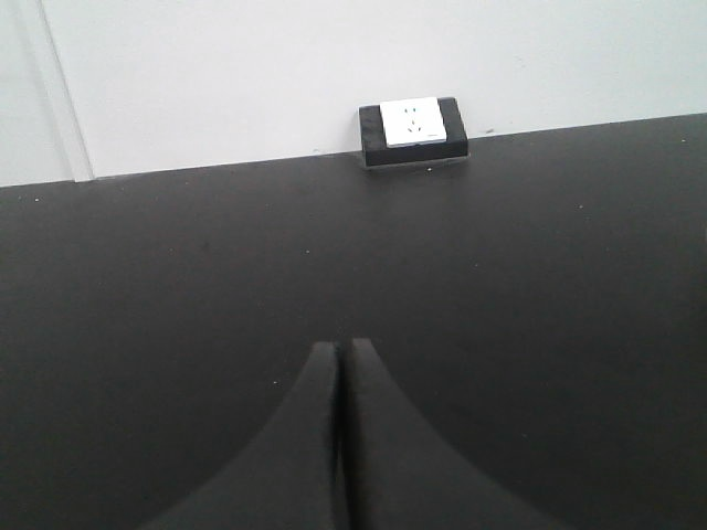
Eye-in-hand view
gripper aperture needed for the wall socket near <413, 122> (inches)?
around 3.4 inches

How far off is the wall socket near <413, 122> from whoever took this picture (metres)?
around 0.799 metres

